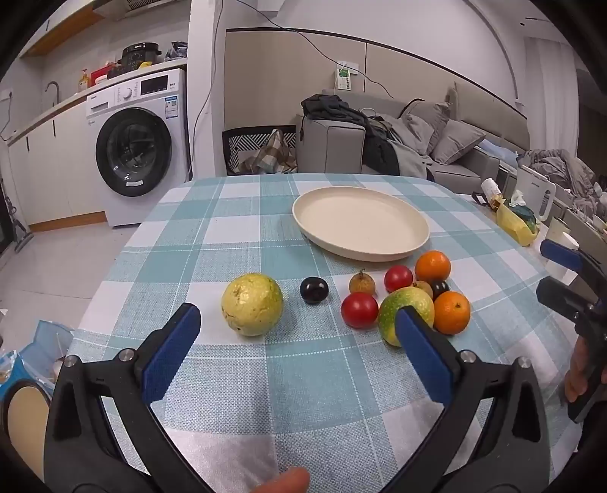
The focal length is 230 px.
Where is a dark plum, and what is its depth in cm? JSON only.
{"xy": [314, 289], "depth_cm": 20.3}
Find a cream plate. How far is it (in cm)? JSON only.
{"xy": [360, 224], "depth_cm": 33.2}
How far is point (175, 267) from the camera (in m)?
0.244
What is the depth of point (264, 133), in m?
1.524
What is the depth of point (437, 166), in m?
1.185
